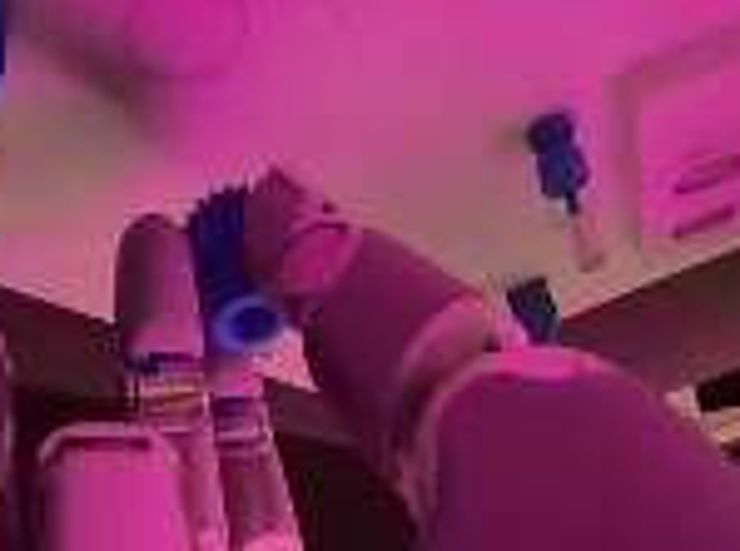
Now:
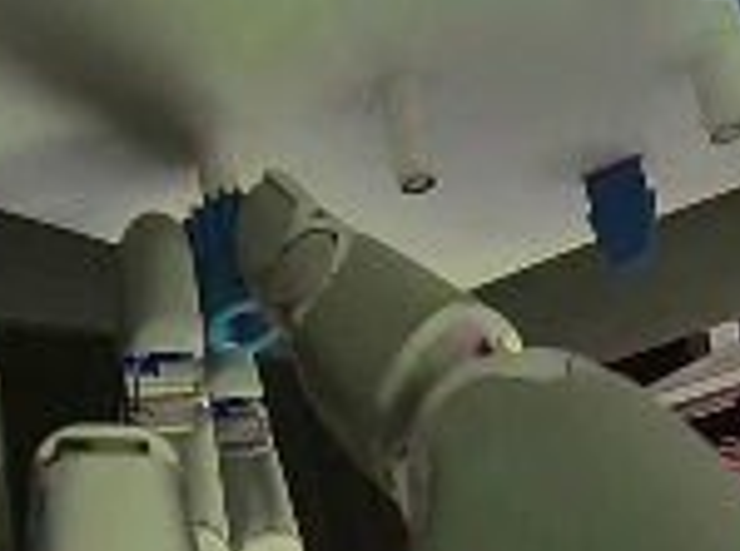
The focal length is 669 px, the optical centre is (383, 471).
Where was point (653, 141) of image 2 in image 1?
[550, 268]
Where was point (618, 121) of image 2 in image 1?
[521, 258]
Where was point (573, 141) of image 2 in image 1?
[490, 273]
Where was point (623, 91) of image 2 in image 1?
[520, 241]
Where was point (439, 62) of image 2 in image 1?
[393, 236]
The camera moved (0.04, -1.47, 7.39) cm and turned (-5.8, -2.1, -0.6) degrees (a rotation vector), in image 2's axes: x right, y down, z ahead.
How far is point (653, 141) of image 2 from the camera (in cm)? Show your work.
In image 1: (550, 268)
Lens distortion: too large to triangulate
Estimated depth ≈ 17.0 cm
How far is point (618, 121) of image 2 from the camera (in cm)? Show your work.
In image 1: (521, 258)
Lens distortion: too large to triangulate
Estimated depth ≈ 15.7 cm
